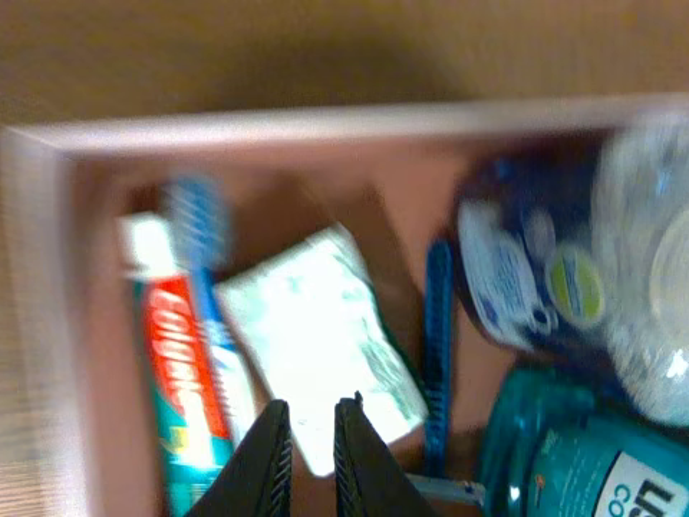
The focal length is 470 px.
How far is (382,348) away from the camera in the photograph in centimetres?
18.4

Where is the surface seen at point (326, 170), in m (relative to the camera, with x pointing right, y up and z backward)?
(-0.008, 0.039, -0.204)

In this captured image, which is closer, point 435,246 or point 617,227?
point 617,227

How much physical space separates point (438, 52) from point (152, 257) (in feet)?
0.506

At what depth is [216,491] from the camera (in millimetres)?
59

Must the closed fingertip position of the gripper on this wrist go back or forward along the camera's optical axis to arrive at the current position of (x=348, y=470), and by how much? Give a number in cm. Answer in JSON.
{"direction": "back", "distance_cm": 2.7}

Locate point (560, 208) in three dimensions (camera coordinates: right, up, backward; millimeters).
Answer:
(64, 15, -142)

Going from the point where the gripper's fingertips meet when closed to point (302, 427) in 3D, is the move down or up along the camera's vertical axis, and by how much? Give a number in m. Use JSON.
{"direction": "down", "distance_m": 0.031}

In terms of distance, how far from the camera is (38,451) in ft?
0.612

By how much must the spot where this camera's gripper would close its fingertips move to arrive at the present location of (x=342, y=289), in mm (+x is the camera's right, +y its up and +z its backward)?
(6, 22, -83)

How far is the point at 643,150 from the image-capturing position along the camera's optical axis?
0.124m

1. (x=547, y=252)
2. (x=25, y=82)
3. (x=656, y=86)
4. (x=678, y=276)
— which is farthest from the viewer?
(x=656, y=86)

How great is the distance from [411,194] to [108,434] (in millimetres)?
169

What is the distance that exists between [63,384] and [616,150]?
0.215m

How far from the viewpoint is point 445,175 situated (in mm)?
216

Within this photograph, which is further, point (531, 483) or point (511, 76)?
point (511, 76)

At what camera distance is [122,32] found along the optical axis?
0.611ft

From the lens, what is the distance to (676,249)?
11.0 cm

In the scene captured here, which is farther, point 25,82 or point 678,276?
point 25,82

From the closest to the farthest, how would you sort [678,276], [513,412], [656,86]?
[678,276] → [513,412] → [656,86]

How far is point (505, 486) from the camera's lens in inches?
8.13

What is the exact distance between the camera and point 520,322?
173 millimetres

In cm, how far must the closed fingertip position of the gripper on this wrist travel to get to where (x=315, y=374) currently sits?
8.2

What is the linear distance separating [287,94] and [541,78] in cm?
12.2

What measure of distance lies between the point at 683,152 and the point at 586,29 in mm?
139

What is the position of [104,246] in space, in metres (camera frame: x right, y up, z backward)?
(-0.101, 0.005, -0.189)

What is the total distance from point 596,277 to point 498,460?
0.121 metres
